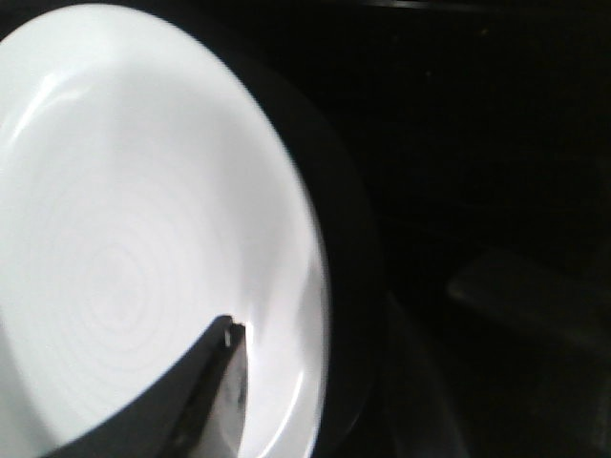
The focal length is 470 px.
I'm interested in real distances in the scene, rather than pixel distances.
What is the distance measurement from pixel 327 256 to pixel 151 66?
0.260 feet

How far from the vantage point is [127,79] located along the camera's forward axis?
152 mm

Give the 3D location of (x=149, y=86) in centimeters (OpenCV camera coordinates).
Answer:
(-5.0, -4.1, 14.6)

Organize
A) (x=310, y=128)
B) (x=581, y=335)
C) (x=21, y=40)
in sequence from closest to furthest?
(x=581, y=335) < (x=310, y=128) < (x=21, y=40)

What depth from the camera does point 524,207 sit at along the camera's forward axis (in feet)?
0.368

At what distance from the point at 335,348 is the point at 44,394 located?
0.424ft

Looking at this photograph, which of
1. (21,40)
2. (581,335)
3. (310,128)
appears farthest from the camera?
(21,40)

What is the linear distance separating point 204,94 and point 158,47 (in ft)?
0.066

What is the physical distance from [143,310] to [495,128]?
0.122m

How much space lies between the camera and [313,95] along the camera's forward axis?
0.135 metres

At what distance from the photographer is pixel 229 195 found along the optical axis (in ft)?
0.437

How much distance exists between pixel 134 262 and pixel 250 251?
0.052 m

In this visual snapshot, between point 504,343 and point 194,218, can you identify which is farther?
point 194,218

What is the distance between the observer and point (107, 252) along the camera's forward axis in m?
0.166

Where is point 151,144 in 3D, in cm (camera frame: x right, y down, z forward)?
(-5.1, -2.4, 15.2)

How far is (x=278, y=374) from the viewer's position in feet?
0.411

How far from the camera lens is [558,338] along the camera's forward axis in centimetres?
10.8

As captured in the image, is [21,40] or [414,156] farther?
[21,40]

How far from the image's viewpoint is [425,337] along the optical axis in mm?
90

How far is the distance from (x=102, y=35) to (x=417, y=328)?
128mm

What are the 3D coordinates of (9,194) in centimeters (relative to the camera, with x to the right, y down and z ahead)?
(-12.0, -1.0, 18.8)

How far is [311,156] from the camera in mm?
128

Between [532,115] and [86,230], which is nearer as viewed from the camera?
[532,115]
